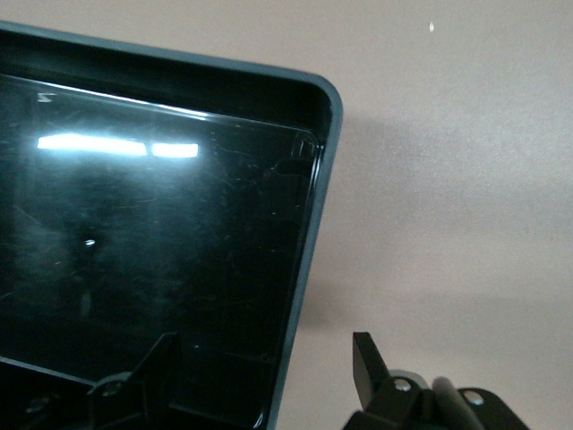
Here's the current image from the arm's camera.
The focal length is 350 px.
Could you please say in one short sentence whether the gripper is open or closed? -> The gripper appears to be open.
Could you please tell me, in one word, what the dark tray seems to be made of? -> Plastic
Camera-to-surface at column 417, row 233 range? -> Roughly 227 mm.
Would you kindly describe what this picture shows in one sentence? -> The picture shows part of a shiny black tray with rounded corners on a plain beige-grey surface, with a dark gripper part at the bottom edge.
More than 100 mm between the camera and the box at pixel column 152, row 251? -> Yes.
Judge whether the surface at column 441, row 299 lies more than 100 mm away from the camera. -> Yes.
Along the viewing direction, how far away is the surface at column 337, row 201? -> That's 231 mm.
